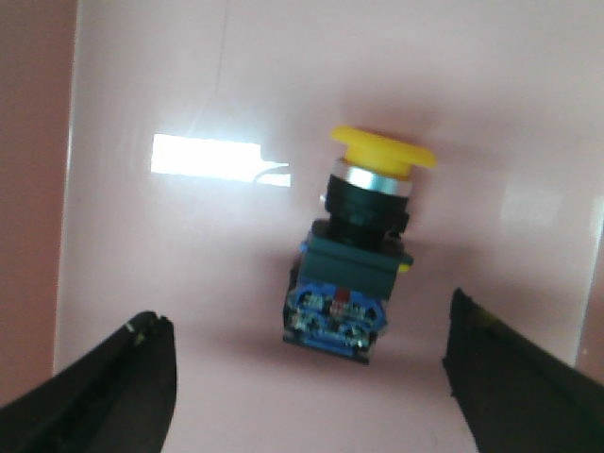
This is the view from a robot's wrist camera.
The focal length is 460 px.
Prompt: how far away is the point at (536, 126) from the point at (227, 130)
(Unit: cm) Tell me briefly.
Response: Straight-line distance, the point at (227, 130) to the point at (536, 126): 12.2 centimeters.

Prompt: What's the range from the camera to the point at (227, 130)? (Unit: cm) Tell me briefly.
Response: The point at (227, 130) appears at a camera distance of 18.6 centimeters.

Prompt: Give me the range from the camera to the point at (535, 145). (Unit: cm) Tell me briefly.
Response: Along the camera's viewing axis, the point at (535, 145) is 18.6 centimeters out.

